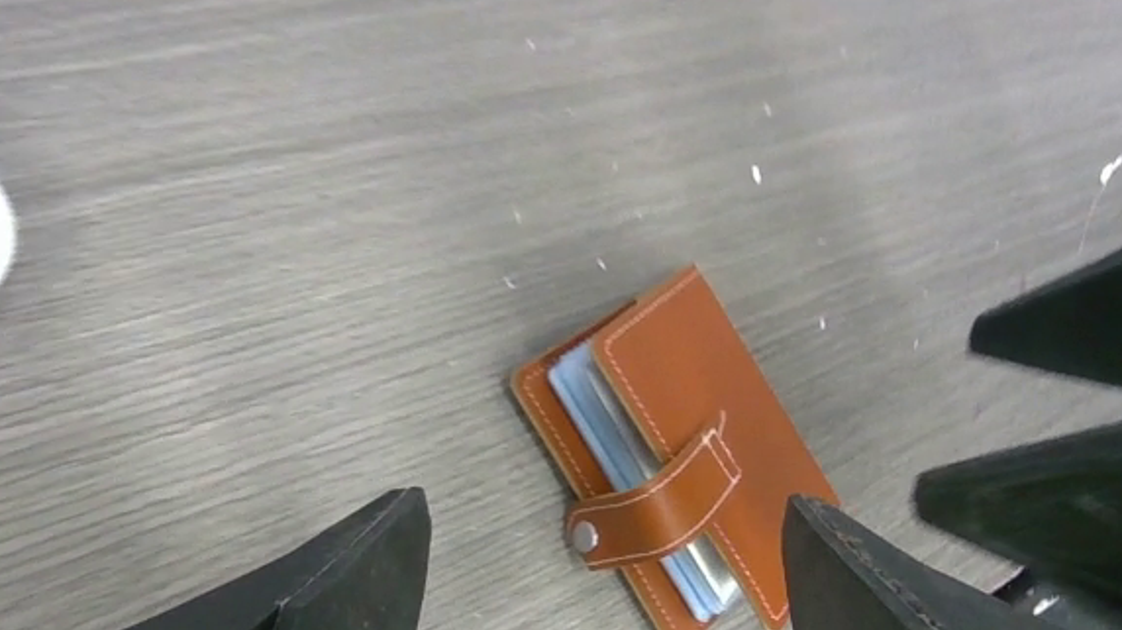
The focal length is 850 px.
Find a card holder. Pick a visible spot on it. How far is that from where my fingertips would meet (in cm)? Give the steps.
Where the fingertips would meet: pixel (599, 517), depth ≈ 14.9 cm
Card holder: pixel (677, 369), depth ≈ 25.8 cm
Ahead = object depth - fingertip depth = 25.8 - 14.9 = 10.9 cm
Right of the fingertips ≈ 2.1 cm
Down from the fingertips ≈ -3.1 cm
Distance = √(ahead² + right² + down²) = √(10.9² + 2.1² + (-3.1)²) = 11.5 cm
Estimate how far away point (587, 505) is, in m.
0.252
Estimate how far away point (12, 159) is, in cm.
21.1
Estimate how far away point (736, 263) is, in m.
0.311
